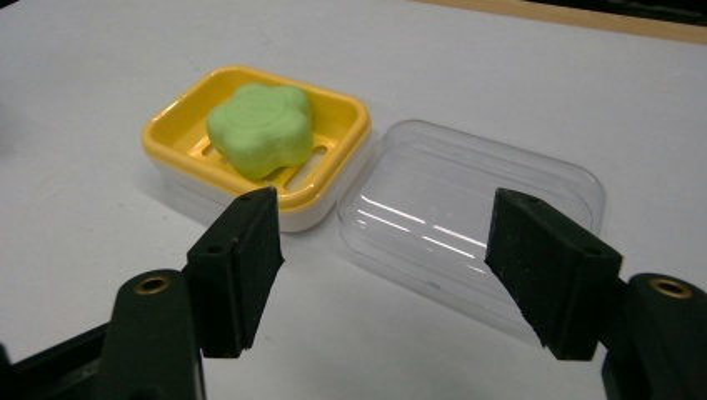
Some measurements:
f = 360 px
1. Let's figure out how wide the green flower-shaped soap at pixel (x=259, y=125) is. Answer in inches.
approx. 2.4 in
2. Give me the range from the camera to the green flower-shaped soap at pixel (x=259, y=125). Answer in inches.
approx. 8.1 in
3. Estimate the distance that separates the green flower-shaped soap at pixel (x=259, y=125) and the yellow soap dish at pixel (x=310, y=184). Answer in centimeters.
approx. 4.7 cm
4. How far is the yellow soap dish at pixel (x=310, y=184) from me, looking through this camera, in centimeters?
approx. 19.1 cm
